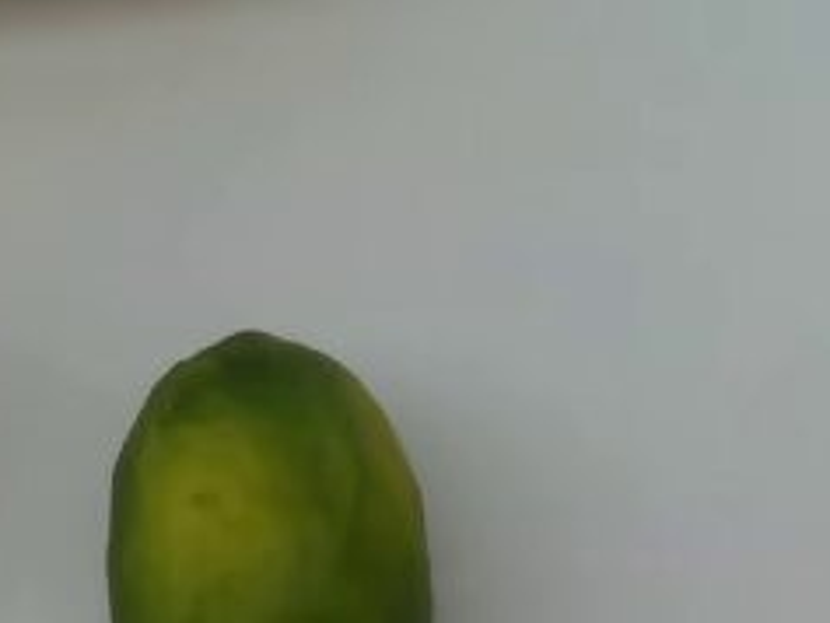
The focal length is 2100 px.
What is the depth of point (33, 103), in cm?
51.7
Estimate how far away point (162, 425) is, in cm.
38.1
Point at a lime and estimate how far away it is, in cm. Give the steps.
Location: (267, 551)
Edge pixels: (110, 558), (429, 558)
Apparent size = 429 - 110 = 319 px
Actual size ≈ 5.6 cm
Depth = focal length * actual size / apparent size = 2100 * 5.6 / 319 = 36.9 cm
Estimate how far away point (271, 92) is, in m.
0.51
